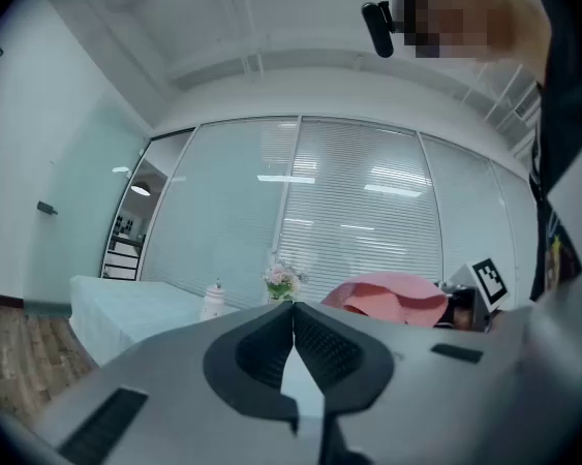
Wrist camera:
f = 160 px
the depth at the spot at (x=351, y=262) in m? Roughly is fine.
0.8 meters
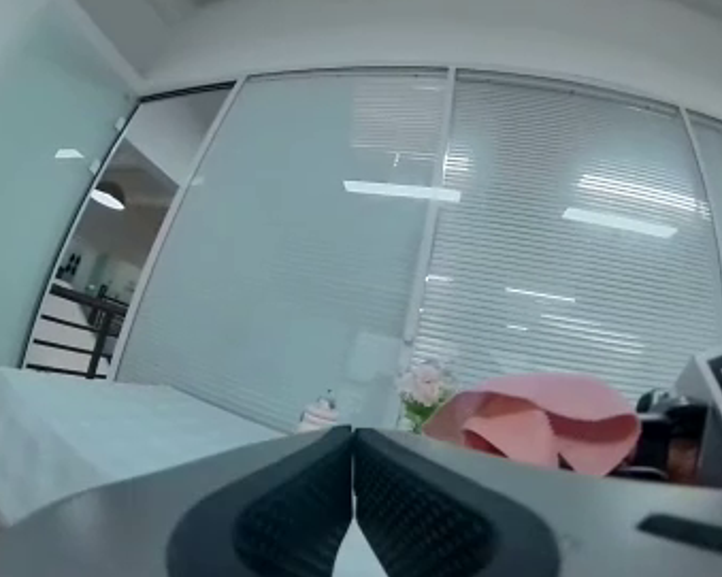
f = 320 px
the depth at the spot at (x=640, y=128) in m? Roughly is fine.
1.0 meters
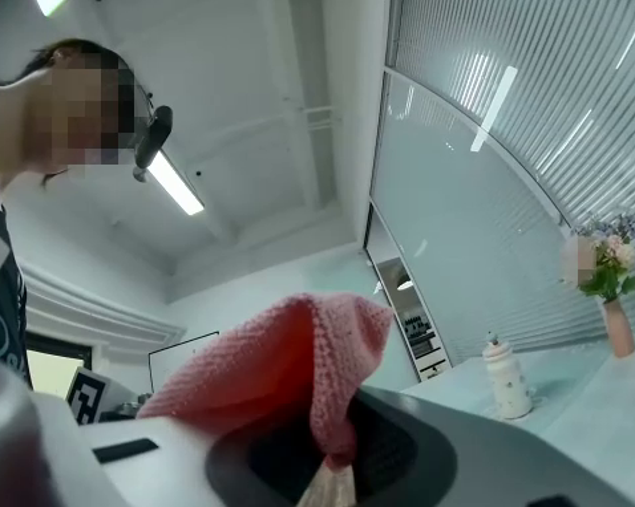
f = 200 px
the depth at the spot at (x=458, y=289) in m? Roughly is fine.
0.9 meters
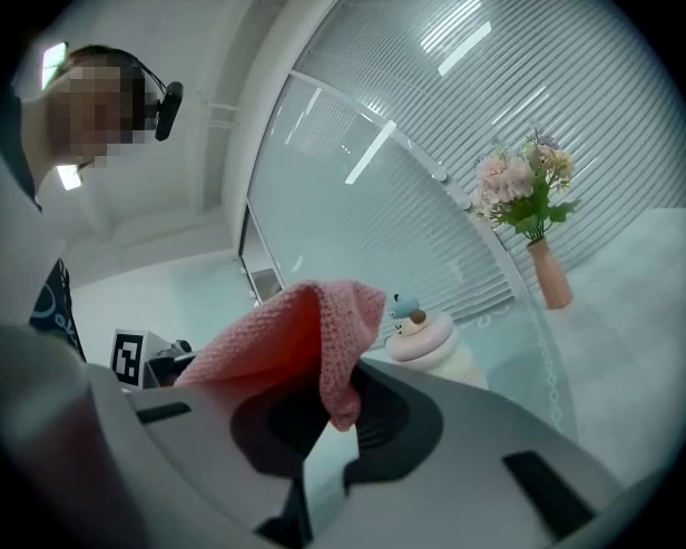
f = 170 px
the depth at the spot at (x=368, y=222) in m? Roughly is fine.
0.6 meters
